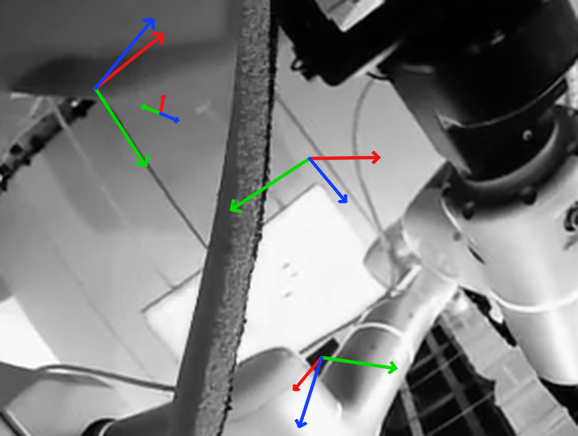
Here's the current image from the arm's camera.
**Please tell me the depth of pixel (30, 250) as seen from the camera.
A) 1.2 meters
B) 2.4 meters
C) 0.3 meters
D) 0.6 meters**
B

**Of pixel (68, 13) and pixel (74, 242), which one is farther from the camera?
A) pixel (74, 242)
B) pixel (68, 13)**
A

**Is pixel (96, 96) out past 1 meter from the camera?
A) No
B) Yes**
A

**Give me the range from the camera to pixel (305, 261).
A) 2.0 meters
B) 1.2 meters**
A

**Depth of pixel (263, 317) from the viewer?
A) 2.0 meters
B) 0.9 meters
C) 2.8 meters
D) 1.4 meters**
A

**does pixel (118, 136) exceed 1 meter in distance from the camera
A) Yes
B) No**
A

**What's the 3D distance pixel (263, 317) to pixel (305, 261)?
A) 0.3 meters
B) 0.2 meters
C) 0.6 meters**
A

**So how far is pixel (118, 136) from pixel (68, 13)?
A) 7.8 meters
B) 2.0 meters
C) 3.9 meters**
B

